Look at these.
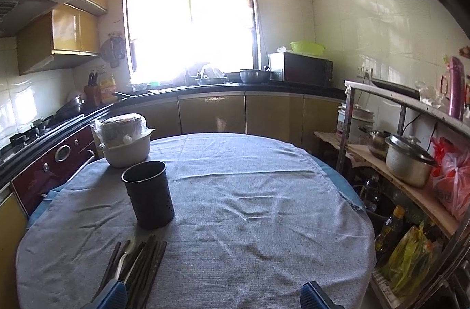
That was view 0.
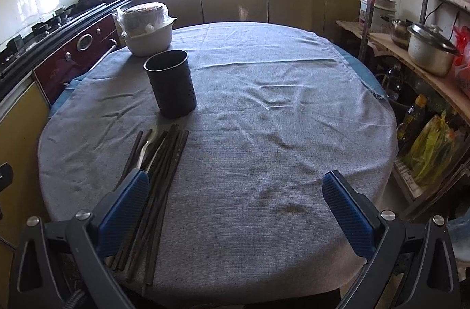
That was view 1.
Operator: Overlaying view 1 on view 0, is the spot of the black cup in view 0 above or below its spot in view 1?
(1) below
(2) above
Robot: (1) below
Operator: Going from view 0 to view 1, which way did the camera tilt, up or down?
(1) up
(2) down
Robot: (2) down
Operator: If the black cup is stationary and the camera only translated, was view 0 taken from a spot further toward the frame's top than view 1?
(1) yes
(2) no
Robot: (1) yes
